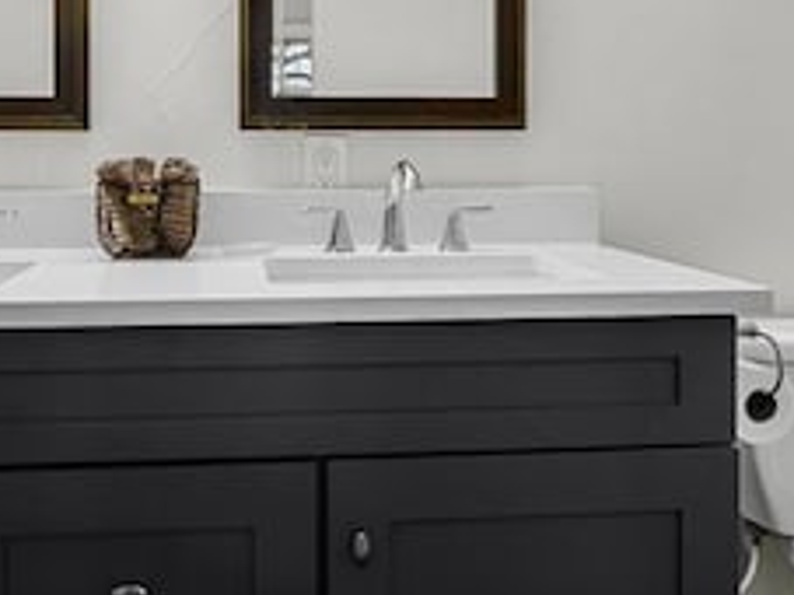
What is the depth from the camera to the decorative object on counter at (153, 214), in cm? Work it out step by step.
Edge pixels: (93, 207), (200, 207)
Actual span across the line of sight ≈ 17.7 cm
Apparent span = 200 - 93 = 107 px
Focal length ≈ 1060 px
Distance from the camera = focal length · actual span / apparent span = 1060 · 17.7 / 107 = 175.3 cm
